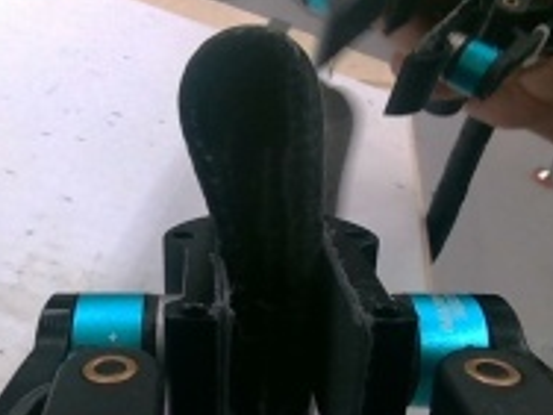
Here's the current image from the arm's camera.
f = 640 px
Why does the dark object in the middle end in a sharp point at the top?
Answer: It doesn't; its top end is broad and rounded.
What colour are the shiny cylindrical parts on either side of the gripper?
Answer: Bright turquoise blue
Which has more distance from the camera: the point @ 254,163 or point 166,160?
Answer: Point 166,160.
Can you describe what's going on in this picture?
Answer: A black gripper reaches in from the bottom of the view, with a long, dark object with a rounded end between its jaws. Below it is a pale surface with a few faint marks. At the upper right, part of a hand is visible next to another dark mechanical part.
